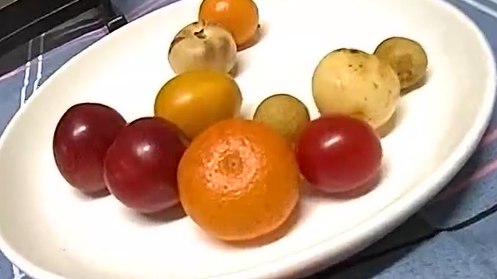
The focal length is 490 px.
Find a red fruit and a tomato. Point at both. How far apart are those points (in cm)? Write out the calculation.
Red fruit: at (140, 168), depth ≈ 18.0 cm
Tomato: at (339, 150), depth ≈ 17.8 cm
Difference across the image ≈ 7.7 cm
Depth difference = 18.0 − 17.8 = 0.2 cm
Total distance = √(difference across the image² + depth difference²) = √(7.7² + 0.2²) = 7.7 cm
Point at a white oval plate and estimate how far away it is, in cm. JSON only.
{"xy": [86, 247], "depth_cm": 19.2}
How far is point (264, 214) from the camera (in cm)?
16.9
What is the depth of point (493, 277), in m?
0.153
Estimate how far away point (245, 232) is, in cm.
17.0
